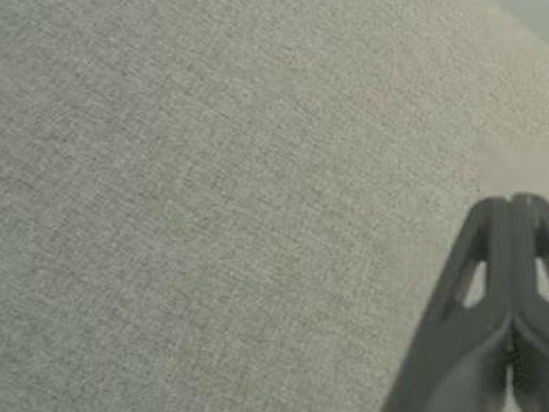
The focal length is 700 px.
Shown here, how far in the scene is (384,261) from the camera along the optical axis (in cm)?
26.6

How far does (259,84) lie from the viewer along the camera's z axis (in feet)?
0.929

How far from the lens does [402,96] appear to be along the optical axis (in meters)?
0.326

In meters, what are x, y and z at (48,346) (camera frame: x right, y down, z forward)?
(-0.056, 0.036, 0.203)

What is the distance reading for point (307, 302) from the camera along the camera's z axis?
0.795ft

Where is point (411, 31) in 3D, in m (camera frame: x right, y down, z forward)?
(0.072, -0.094, 0.366)

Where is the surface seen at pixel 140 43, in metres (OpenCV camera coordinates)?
(-0.045, -0.058, 0.265)

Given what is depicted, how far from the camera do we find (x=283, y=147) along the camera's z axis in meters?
0.272

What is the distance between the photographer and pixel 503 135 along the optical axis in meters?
0.356

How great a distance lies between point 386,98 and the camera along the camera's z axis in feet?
1.047

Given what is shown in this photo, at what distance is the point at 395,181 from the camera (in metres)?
0.292

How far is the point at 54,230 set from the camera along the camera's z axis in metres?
0.217
